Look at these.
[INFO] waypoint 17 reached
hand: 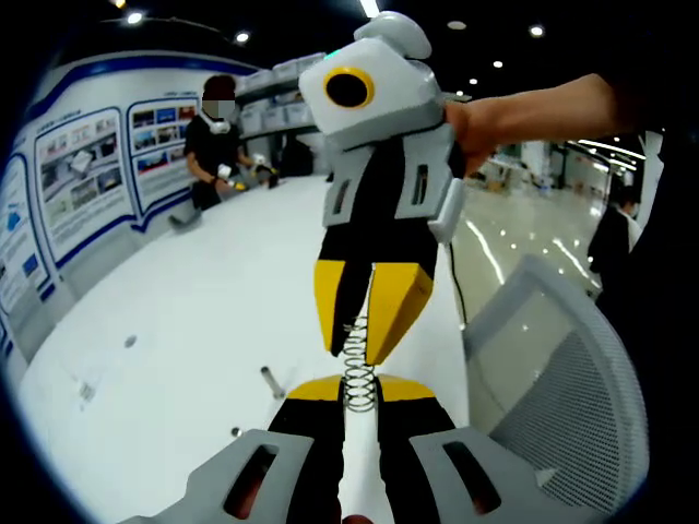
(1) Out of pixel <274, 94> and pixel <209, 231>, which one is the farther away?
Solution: Pixel <274, 94>.
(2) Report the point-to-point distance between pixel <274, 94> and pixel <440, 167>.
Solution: 300.0 cm.
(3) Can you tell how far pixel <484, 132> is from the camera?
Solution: 14.3 cm.
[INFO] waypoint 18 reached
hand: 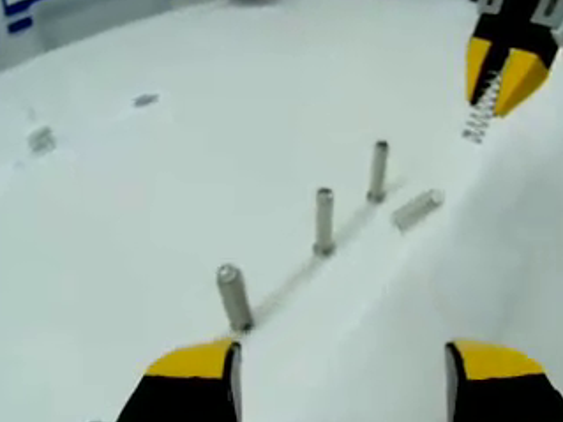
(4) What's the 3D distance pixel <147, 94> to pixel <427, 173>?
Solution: 41.7 cm.
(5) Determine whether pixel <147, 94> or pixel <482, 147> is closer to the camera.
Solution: Pixel <482, 147>.
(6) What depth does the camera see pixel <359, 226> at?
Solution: 30.7 cm.
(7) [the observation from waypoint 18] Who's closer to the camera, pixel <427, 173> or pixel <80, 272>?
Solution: Pixel <80, 272>.
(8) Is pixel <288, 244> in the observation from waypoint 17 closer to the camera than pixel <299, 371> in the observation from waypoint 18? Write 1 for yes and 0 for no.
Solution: 0
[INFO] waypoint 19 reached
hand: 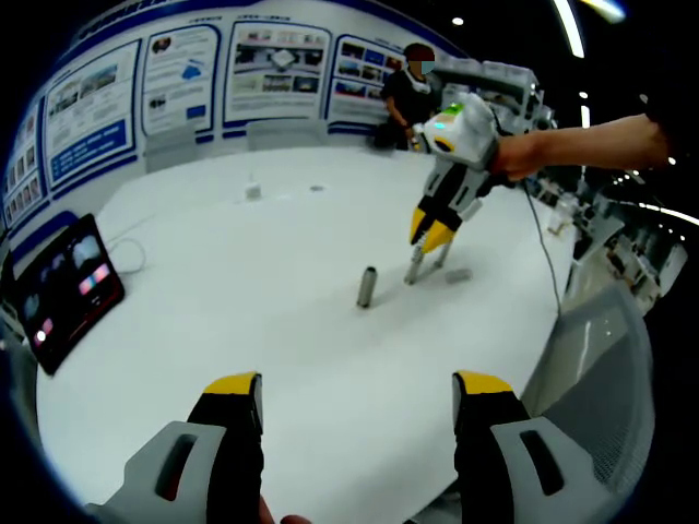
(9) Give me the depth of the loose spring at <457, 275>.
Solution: 34.7 cm.
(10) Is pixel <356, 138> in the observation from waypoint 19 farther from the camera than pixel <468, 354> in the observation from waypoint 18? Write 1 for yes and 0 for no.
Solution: 1
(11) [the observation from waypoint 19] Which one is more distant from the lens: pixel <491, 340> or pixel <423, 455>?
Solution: Pixel <491, 340>.
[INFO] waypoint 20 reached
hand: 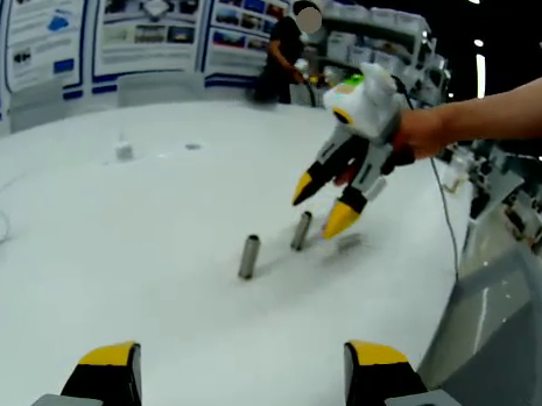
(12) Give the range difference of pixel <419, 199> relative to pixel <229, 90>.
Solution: -176.7 cm.
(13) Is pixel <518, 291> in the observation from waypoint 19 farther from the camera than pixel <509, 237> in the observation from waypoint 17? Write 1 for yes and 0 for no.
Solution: 0
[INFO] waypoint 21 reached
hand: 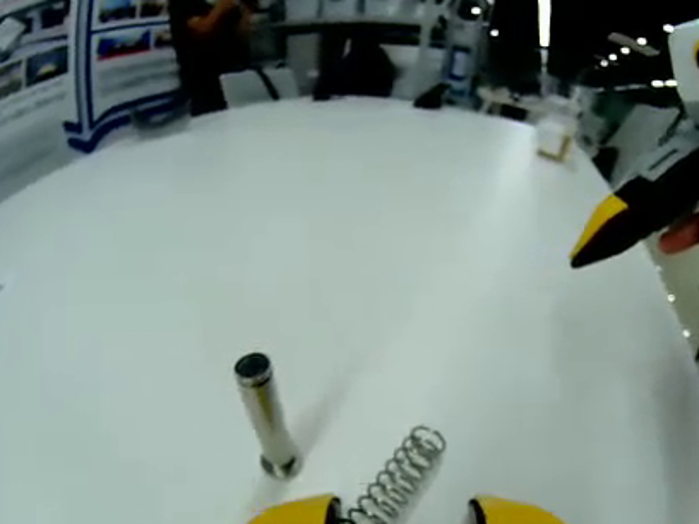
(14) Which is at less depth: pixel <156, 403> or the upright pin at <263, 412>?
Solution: The upright pin at <263, 412>.
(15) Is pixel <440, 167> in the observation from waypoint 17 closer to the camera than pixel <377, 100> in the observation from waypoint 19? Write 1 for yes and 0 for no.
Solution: 1
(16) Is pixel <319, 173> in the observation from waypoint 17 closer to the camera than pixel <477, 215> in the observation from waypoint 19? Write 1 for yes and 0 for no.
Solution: 0
